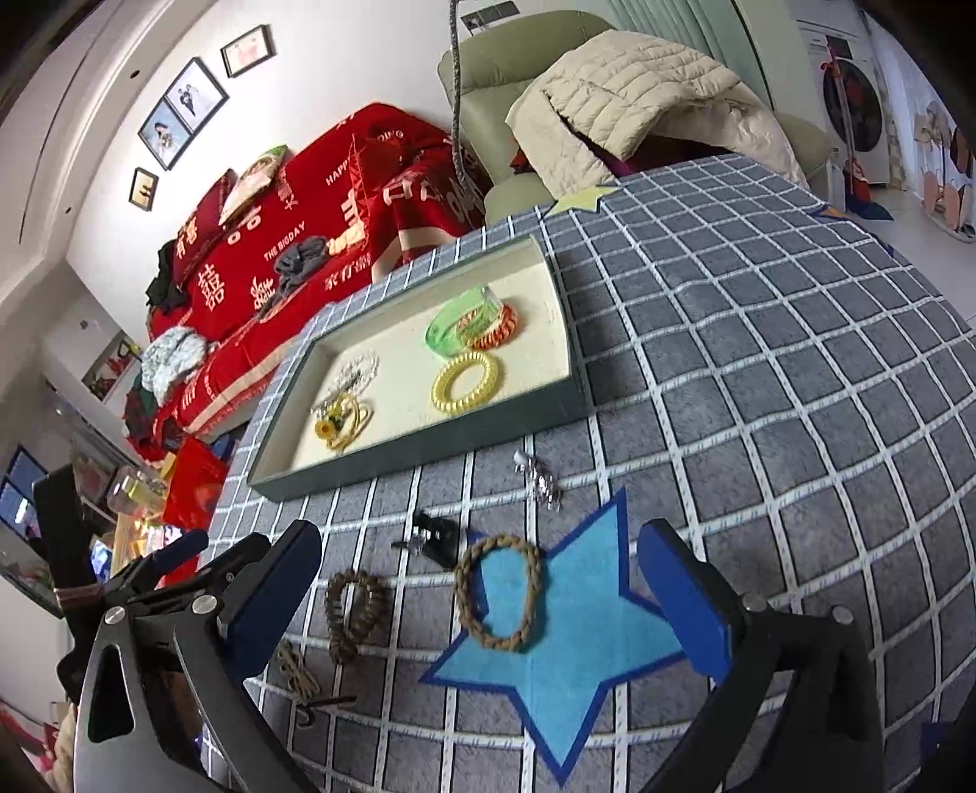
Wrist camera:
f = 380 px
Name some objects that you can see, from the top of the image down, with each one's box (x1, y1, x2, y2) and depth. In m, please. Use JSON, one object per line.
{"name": "red sofa", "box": [134, 104, 484, 458], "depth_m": 1.039}
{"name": "shallow rectangular box", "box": [248, 237, 586, 502], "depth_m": 0.193}
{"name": "orange coil hair tie", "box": [458, 304, 518, 351], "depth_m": 0.284}
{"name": "yellow coil hair tie", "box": [431, 350, 500, 415], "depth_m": 0.272}
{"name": "yellow hair tie", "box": [314, 392, 373, 453], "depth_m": 0.330}
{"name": "silver hair clip", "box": [514, 450, 562, 511], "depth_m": 0.196}
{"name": "black hair clip", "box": [392, 510, 460, 572], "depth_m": 0.194}
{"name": "brown braided hair tie", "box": [454, 535, 543, 651], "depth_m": 0.158}
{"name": "brown braided hair tie", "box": [325, 569, 387, 664], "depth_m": 0.181}
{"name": "black hair clip", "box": [295, 696, 356, 729], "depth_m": 0.160}

